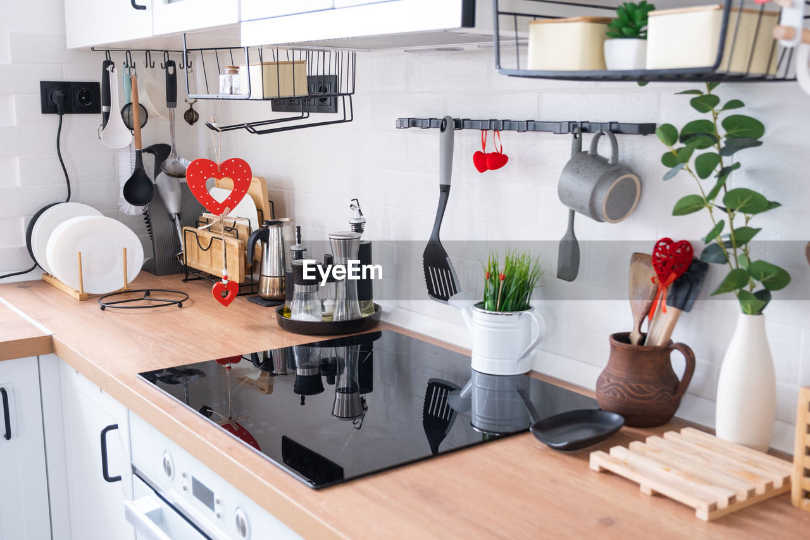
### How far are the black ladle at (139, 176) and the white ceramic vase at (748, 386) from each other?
1.49 metres

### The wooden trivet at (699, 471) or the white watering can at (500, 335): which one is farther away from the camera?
The white watering can

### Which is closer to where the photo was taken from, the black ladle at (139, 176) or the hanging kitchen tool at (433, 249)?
The hanging kitchen tool

